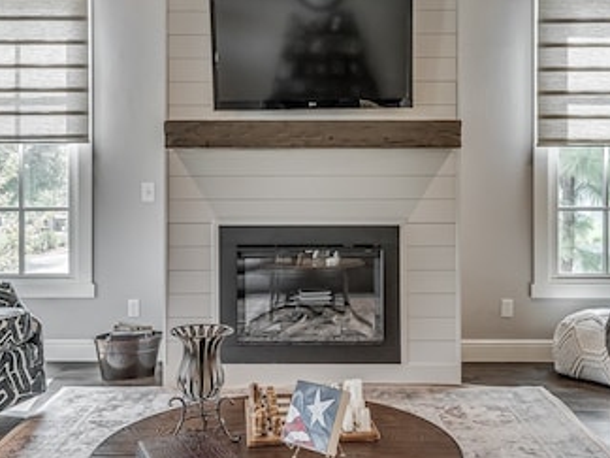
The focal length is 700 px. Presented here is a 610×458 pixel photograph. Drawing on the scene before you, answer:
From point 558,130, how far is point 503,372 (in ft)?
4.97

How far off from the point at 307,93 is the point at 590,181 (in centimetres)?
199

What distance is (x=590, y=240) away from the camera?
4517 millimetres

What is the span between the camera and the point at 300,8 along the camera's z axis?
12.3 ft

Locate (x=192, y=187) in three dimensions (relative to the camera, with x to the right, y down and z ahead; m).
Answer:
(-0.63, -0.24, 3.96)

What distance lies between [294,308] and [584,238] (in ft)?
6.44

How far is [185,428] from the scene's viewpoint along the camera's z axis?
203 centimetres

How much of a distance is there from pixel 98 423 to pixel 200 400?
1719 millimetres

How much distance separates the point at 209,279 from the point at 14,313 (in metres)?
1.03

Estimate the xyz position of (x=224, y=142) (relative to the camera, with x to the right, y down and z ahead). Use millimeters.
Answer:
(-443, -483, 3862)

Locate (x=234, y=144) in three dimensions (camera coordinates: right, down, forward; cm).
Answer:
(-39, -47, 387)

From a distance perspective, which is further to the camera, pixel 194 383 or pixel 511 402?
pixel 511 402

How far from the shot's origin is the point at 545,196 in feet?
14.6

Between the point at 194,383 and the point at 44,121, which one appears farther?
the point at 44,121

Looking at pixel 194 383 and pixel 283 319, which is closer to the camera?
pixel 194 383

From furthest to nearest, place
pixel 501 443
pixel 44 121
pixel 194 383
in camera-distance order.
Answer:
1. pixel 44 121
2. pixel 501 443
3. pixel 194 383

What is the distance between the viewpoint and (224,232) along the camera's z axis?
3.97 metres

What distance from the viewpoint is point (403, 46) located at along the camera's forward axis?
375 centimetres

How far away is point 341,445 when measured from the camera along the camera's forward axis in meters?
1.94

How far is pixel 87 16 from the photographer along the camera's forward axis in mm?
4340

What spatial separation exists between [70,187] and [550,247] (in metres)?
3.09

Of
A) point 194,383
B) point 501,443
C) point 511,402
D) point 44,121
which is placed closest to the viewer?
point 194,383

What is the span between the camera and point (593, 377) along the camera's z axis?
407cm
